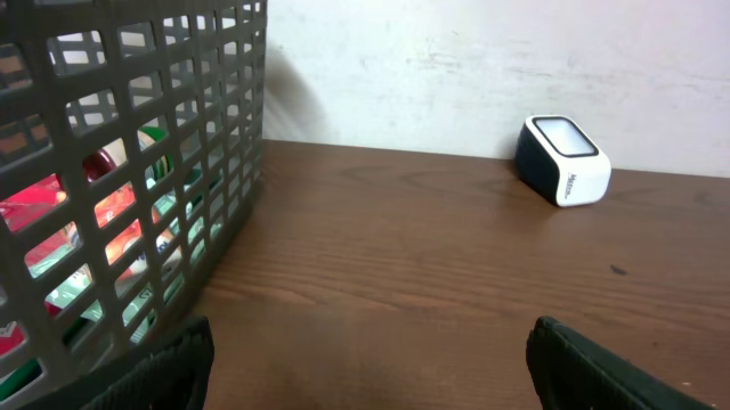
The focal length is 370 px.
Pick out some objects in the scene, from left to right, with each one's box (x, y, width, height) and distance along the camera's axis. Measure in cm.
gray plastic basket: [0, 0, 267, 409]; 18.4 cm
green plastic package: [30, 196, 190, 147]; 16.7 cm

